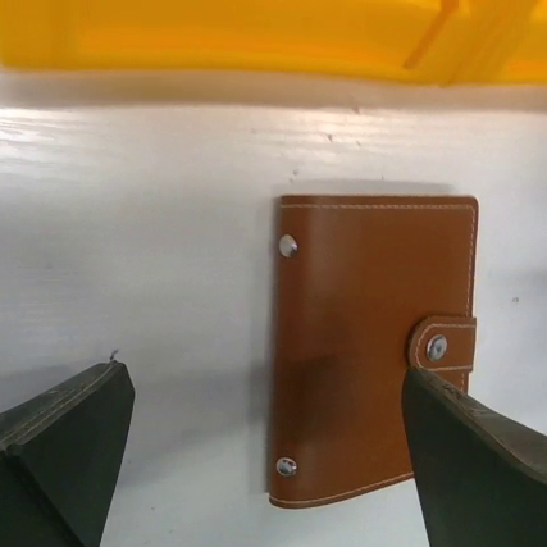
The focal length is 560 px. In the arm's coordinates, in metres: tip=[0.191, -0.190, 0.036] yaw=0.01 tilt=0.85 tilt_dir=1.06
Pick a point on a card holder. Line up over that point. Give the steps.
Card holder: pixel (374, 293)
Spot straight below the gripper: (219, 351)
Gap right in the picture: about 0.050 m
Gap up in the picture: about 0.016 m
Picture right, in the arm's axes = (cos(yaw), sin(yaw)) = (cos(0.01), sin(0.01)) = (1.000, 0.010)
Picture up, in the arm's axes = (-sin(yaw), cos(yaw)) = (-0.010, 1.000)
Move = gap right * picture right + gap up * picture up = 0.050 * (1.000, 0.010) + 0.016 * (-0.010, 1.000) = (0.050, 0.017) m
Target = tip + move = (0.191, -0.190) + (0.050, 0.017) = (0.241, -0.173) m
Distance to move = sqrt(0.050^2 + 0.017^2) = 0.053 m
Already lined up (within 0.02 m)? 0.053 >= 0.02, so no
